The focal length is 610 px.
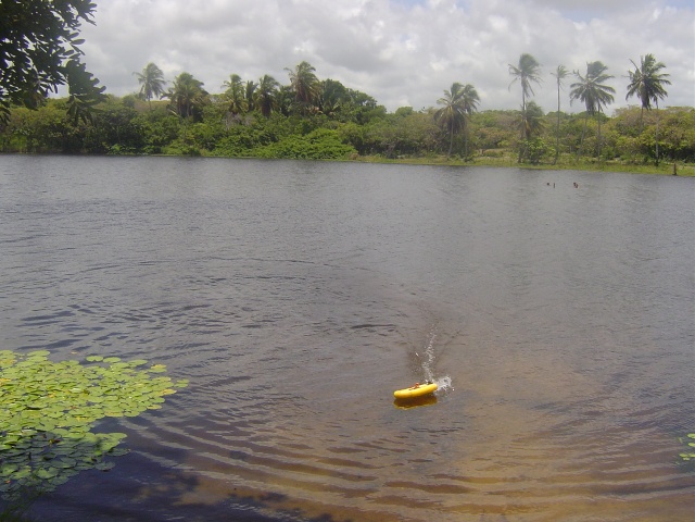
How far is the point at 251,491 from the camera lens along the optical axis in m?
8.21

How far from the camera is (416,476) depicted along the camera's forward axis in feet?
28.9

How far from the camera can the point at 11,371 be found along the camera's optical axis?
11227 mm

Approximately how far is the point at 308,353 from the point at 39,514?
23.2ft

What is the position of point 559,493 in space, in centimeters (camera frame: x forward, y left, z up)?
(854, -297, -325)

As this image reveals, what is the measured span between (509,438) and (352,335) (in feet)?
19.0

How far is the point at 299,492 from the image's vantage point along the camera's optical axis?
325 inches

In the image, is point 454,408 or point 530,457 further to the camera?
point 454,408

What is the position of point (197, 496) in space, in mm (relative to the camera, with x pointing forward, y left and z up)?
(8062, 1988, -3108)

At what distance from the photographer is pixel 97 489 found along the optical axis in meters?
8.05

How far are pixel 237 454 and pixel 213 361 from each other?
4.05 metres

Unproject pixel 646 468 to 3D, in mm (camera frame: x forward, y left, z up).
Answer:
(9312, -4568, -3159)

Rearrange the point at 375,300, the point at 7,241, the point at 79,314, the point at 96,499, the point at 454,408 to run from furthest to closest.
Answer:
the point at 7,241 > the point at 375,300 > the point at 79,314 > the point at 454,408 > the point at 96,499

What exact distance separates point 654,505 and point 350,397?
528cm

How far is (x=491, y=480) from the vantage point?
8797 mm

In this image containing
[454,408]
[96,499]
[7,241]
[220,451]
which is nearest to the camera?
[96,499]

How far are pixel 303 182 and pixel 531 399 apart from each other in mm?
47575

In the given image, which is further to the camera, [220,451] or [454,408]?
[454,408]

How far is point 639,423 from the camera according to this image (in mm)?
10930

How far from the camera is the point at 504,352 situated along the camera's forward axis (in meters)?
14.4

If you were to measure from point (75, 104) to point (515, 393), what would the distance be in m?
9.49

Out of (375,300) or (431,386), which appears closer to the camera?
(431,386)

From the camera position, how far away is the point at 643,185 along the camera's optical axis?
213ft
